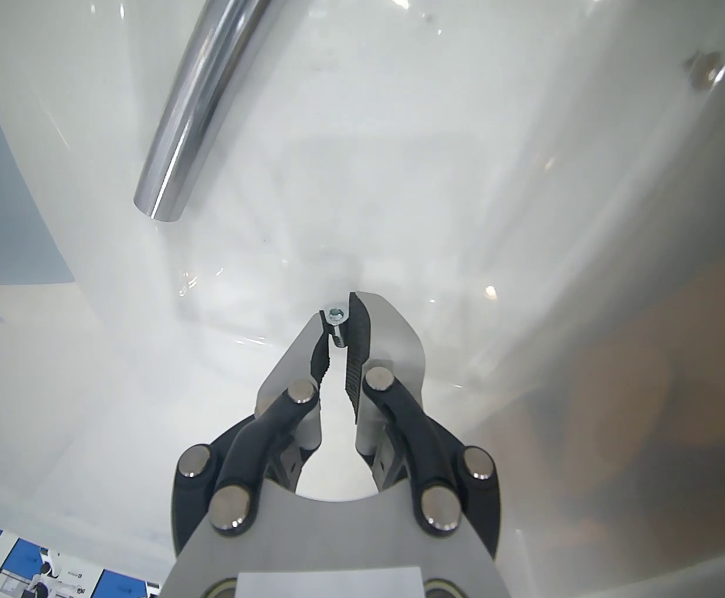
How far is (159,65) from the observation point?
0.087m

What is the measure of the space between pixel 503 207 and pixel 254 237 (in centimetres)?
10.2

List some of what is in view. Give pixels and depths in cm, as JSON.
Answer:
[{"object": "small bolt", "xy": [337, 326], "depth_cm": 11.7}]

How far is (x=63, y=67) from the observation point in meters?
0.086

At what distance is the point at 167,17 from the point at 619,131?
15.2 centimetres

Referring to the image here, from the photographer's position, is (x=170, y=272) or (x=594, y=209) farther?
(x=170, y=272)

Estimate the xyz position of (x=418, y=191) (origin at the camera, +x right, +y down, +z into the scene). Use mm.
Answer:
(20, -40, 107)

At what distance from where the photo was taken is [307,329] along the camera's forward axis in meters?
0.111

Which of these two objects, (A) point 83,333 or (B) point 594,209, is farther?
(A) point 83,333

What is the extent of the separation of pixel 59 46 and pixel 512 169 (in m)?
0.169

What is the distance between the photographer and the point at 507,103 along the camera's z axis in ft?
0.292

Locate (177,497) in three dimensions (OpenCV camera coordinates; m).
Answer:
(-0.042, 0.045, 0.061)

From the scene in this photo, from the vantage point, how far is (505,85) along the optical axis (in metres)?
0.086

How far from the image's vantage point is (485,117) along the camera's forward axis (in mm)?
92

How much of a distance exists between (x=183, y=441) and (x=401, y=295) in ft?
0.735

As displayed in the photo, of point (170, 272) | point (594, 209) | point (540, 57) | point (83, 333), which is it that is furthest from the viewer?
point (83, 333)

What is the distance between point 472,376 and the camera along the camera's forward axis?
0.157m

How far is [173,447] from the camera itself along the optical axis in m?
0.233
